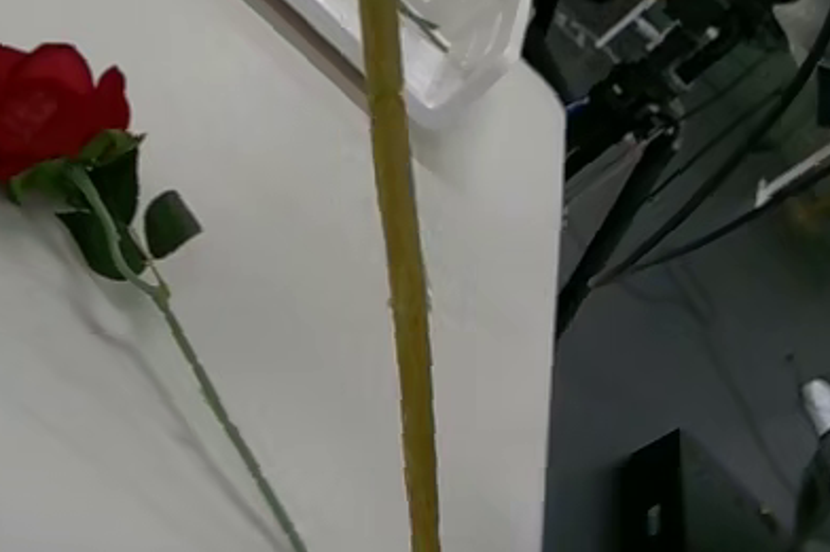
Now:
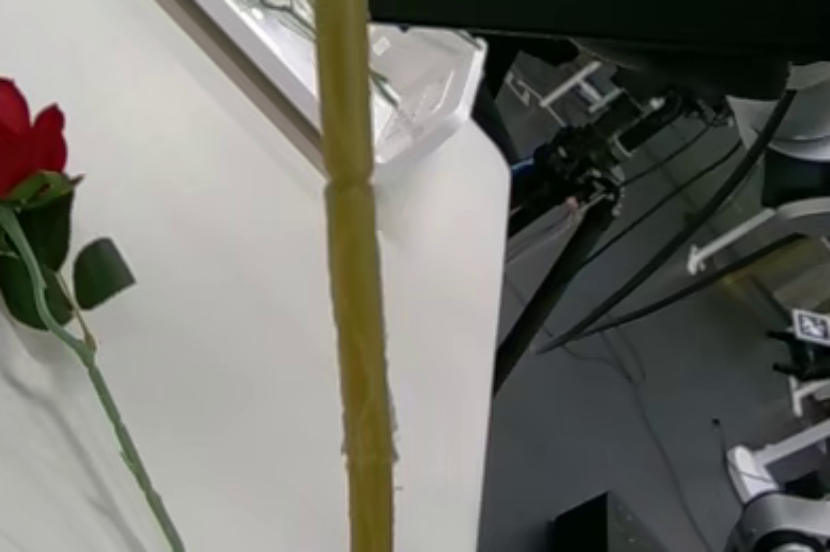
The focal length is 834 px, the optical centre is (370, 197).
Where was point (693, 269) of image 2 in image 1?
[760, 203]
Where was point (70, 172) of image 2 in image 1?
[134, 130]
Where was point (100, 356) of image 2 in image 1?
[174, 301]
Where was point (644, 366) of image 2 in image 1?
[714, 304]
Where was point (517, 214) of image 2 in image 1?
[574, 155]
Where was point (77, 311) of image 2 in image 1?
[150, 261]
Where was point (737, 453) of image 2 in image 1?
[813, 387]
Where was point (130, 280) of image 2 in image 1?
[197, 228]
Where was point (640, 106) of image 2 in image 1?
[696, 37]
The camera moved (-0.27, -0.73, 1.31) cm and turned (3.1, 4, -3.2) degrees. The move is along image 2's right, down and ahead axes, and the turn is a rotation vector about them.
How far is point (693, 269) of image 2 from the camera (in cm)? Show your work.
Same point in image 1: (760, 203)
Lens distortion: small
With the camera's turn undone = (760, 203) rotated by (-3.1, -4, 3.2) degrees = (690, 267)
Disparity in x = 690 - 693 = -3 px, too small to triangulate
Estimated depth: about 540.5 cm
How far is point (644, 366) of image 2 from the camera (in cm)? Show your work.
Same point in image 1: (714, 304)
Lens distortion: small
With the camera's turn undone = (714, 304) rotated by (-3.1, -4, 3.2) degrees = (643, 364)
Disparity in y = 364 - 366 = -2 px, too small to triangulate
Estimated depth: about 358.8 cm
